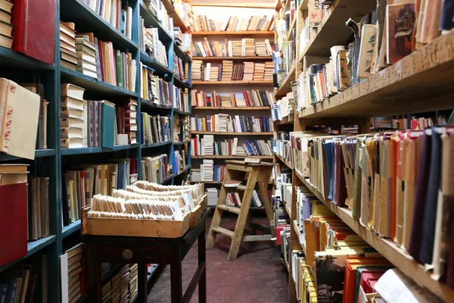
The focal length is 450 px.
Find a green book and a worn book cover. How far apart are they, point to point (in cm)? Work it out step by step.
Green book: pixel (107, 125), depth ~ 246.0 cm
Worn book cover: pixel (399, 30), depth ~ 137.4 cm
Gap across the image ~ 121.6 cm
Depth gap = 246.0 - 137.4 = 108.6 cm
Distance = sqrt(gap across the image**2 + depth gap**2) = sqrt(121.6**2 + 108.6**2) = 163.0 cm
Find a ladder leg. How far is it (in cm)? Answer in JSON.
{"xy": [242, 216], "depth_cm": 366.4}
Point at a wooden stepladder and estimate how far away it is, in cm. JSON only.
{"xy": [244, 210], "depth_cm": 366.7}
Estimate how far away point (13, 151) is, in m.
1.770
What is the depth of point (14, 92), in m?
1.779
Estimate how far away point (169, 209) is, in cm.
204.8
